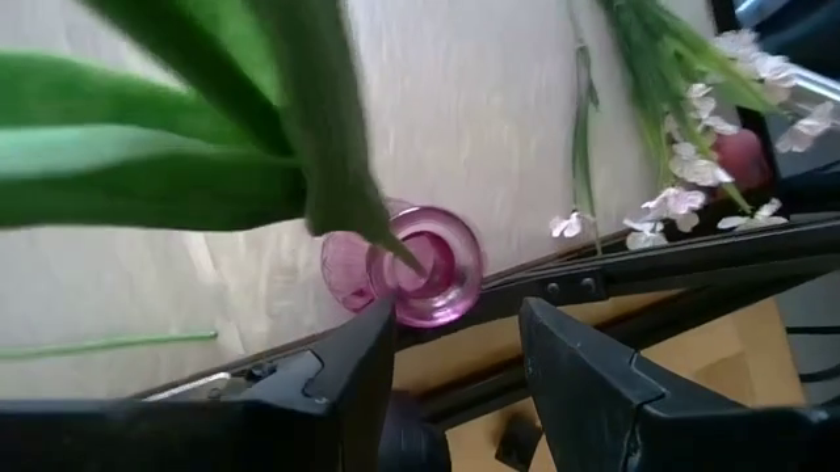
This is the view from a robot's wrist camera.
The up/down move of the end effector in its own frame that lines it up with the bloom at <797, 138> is 0.9 inches up.
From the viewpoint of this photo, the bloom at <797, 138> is 11.0 inches away.
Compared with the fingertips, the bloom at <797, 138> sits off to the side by 9.4 inches right.
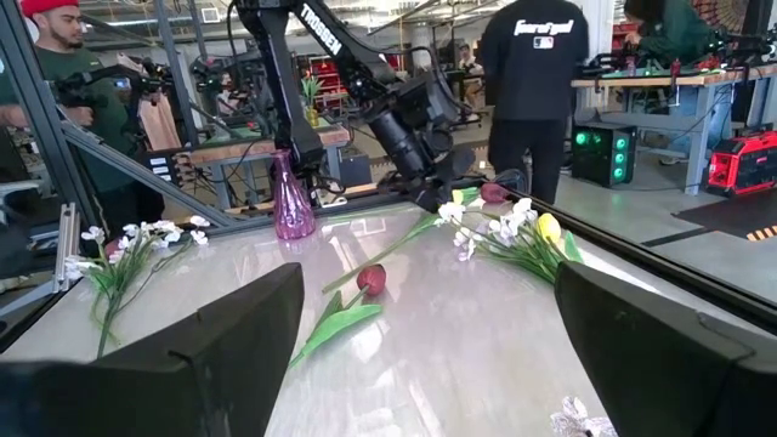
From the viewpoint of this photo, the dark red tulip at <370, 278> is 17.8 inches away.
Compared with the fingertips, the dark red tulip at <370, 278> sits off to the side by 1.2 inches left.
